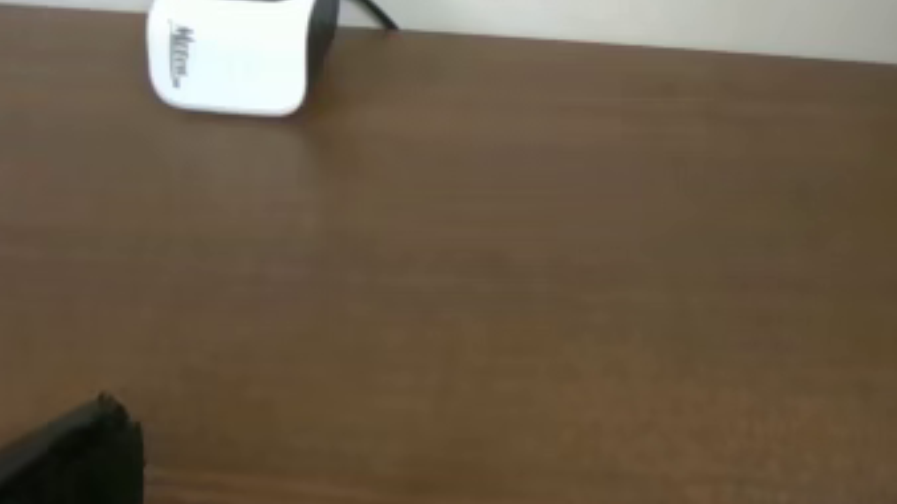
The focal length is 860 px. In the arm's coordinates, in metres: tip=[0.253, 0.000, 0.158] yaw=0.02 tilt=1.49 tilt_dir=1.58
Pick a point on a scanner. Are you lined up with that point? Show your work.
Scanner: at (245, 14)
Spot straight below the gripper: below the image
Offset right in the image: about -0.162 m
Offset up in the image: about 0.381 m
Image right, in the arm's axes = (cos(yaw), sin(yaw)) = (cos(0.02), sin(0.02)) = (1.000, 0.020)
Image up, in the arm's axes = (-sin(yaw), cos(yaw)) = (-0.020, 1.000)
Move = offset right * image right + offset up * image up = -0.162 * (1.000, 0.020) + 0.381 * (-0.020, 1.000) = (-0.170, 0.378) m
Target = tip + move = (0.253, 0.000) + (-0.170, 0.378) = (0.083, 0.378) m
Distance to move = sqrt((-0.170)^2 + 0.378^2) = 0.414 m
Lined up (within 0.02 m)? 0.414 >= 0.02, so no
